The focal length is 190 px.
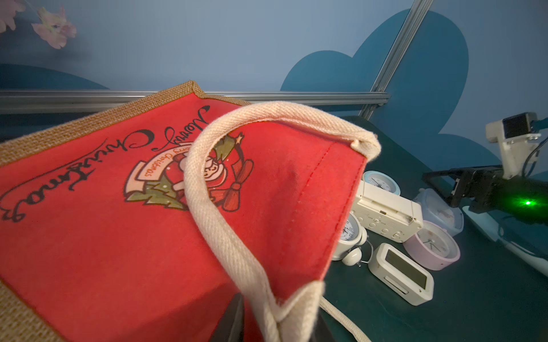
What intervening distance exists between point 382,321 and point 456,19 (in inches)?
27.13

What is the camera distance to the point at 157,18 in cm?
34.9

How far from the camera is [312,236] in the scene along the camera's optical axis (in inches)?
3.50

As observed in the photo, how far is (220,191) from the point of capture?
0.127 meters

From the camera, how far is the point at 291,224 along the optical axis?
0.096 meters

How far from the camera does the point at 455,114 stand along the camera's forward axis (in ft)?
1.721

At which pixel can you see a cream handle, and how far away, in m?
[213, 213], 0.112 m

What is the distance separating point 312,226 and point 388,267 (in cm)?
28.4

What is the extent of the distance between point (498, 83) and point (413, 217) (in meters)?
0.416

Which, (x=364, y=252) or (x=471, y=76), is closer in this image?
(x=364, y=252)

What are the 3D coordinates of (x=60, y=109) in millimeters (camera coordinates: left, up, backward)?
(386, 125, -351)

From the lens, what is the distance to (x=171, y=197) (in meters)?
0.134

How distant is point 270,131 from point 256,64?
405 millimetres

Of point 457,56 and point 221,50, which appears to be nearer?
point 221,50

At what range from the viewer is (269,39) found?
0.446m

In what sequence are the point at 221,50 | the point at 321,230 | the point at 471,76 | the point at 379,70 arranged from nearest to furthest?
the point at 321,230, the point at 221,50, the point at 471,76, the point at 379,70

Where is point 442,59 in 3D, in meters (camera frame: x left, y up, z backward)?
(-0.469, 0.316, -0.525)

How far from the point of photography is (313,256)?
0.084 metres
